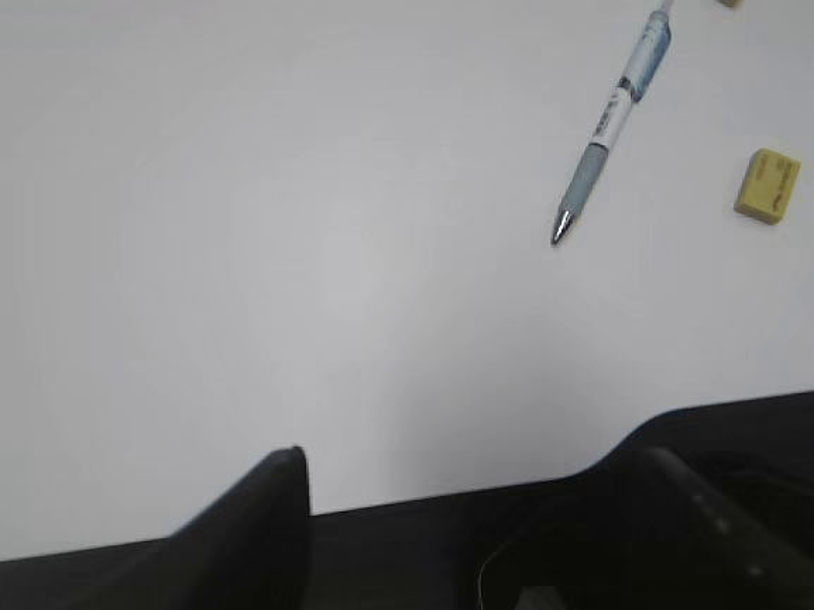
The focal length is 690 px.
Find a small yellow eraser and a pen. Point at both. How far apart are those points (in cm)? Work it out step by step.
Small yellow eraser: pixel (766, 190), depth ~ 34.2 cm
Pen: pixel (651, 50), depth ~ 35.8 cm
Offset across the image ~ 9.1 cm
Depth offset = 35.8 - 34.2 = 1.6 cm
Total distance = sqrt(offset across the image**2 + depth offset**2) = sqrt(9.1**2 + 1.6**2) = 9.2 cm
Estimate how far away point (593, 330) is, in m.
0.339
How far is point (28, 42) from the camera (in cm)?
35.8
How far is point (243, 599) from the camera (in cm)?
8.9
